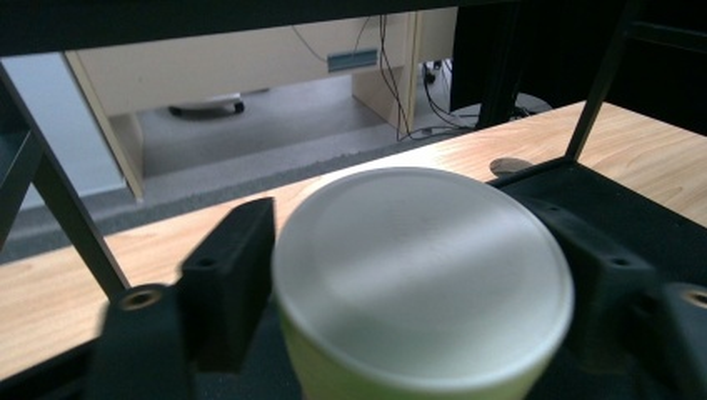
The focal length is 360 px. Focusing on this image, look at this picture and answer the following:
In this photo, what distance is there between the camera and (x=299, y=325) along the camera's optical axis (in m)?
0.061

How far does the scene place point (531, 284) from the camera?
0.067 meters

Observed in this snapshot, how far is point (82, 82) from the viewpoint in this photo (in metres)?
1.135

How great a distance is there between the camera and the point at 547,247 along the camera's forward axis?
0.074m

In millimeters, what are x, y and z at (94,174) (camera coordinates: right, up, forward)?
(-924, 92, 1287)

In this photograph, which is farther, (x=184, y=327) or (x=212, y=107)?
(x=212, y=107)

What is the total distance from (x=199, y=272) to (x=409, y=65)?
66.52 inches

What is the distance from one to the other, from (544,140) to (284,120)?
1.674 meters

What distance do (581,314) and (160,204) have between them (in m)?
1.517

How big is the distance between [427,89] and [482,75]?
28.08 inches

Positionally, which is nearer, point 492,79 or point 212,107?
point 492,79

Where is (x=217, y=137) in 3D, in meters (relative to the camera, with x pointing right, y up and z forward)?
(-0.673, 0.312, 1.810)

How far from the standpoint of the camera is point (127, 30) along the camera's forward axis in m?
0.133

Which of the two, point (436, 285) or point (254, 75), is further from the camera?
point (254, 75)

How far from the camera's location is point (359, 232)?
7.6 cm

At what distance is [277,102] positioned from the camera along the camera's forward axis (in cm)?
218.7

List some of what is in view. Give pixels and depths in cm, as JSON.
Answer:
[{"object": "silver lid", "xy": [426, 275], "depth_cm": 6.7}]

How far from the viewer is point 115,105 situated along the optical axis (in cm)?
123.5
